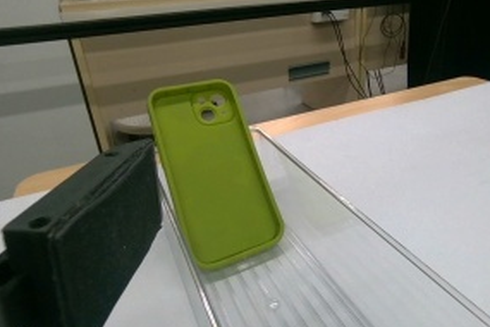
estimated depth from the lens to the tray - 27.4 cm
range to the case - 30.2 cm
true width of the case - 7.5 cm
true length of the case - 15.4 cm
